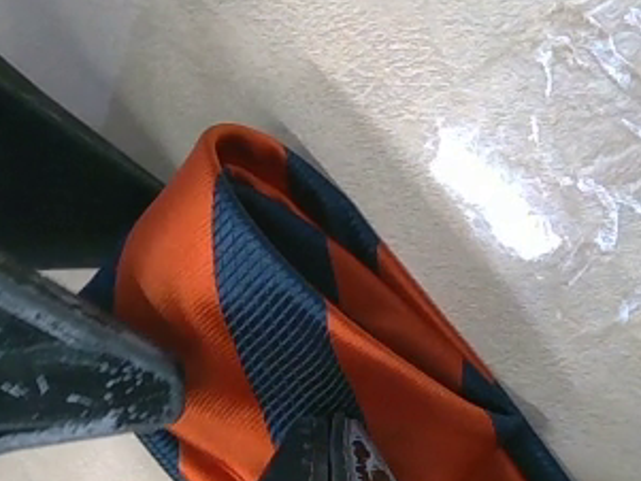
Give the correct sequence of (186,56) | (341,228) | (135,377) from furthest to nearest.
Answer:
1. (186,56)
2. (341,228)
3. (135,377)

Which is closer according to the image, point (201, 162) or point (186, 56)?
point (201, 162)

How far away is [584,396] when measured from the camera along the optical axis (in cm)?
14.2

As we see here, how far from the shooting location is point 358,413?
0.137m

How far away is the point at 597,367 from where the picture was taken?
140mm

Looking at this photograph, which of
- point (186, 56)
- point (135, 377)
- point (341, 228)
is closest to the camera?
point (135, 377)

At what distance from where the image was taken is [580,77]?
137 mm

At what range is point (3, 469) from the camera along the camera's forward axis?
240mm

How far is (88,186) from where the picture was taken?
171 millimetres

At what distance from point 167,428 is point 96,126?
0.079 metres

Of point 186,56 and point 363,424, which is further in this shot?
point 186,56

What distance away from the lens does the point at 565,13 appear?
0.137m

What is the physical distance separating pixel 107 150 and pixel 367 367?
2.80 inches

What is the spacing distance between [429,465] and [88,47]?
4.84 inches

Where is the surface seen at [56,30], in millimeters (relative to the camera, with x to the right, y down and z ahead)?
(-62, -48, 202)

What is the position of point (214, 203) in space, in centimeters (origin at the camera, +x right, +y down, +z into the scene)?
(-1.8, -0.6, 14.1)

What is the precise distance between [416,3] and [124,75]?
0.073 m

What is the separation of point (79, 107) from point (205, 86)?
0.039m

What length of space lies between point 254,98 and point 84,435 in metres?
0.075

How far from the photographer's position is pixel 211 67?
178 millimetres

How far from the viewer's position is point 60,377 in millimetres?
132

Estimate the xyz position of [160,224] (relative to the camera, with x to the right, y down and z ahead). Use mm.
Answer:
(-27, -3, 146)
